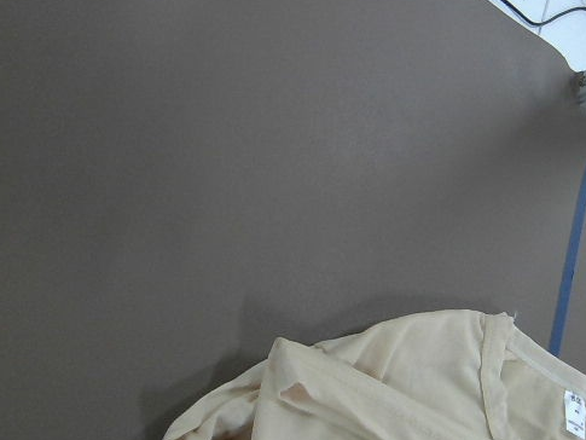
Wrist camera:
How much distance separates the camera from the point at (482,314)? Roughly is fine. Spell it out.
Three hundred forty-two millimetres
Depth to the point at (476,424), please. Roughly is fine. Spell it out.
Three hundred thirty millimetres
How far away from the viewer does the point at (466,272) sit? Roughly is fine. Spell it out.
Three hundred fifty-two millimetres
